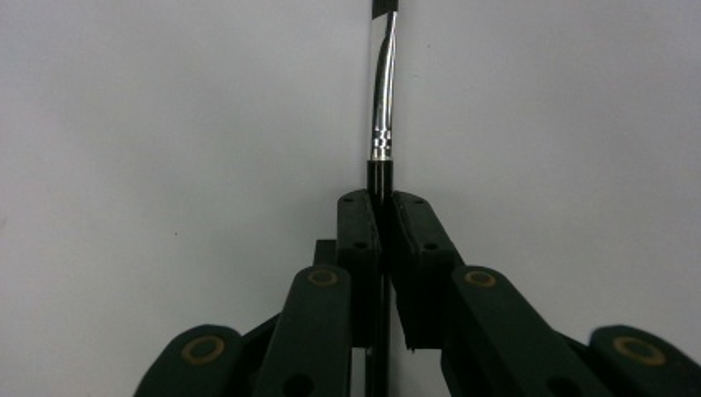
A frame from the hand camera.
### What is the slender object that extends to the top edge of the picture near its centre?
It is a thin brush with a black handle and a shiny silver metal ferrule.

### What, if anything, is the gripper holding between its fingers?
The gripper is holding the black handle of a thin brush.

### If I'm looking through this camera, how far away is the spot at pixel <544, 93> in m? No need to be exact. Just the number.
0.11

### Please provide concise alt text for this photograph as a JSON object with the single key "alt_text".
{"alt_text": "A black robotic gripper holds a thin brush with a black handle and silver ferrule above a plain pale grey surface."}

### how far the spot at pixel <637, 129> from the thin makeup brush at <382, 100>
Answer in m. No need to be exact. Just the number.
0.08

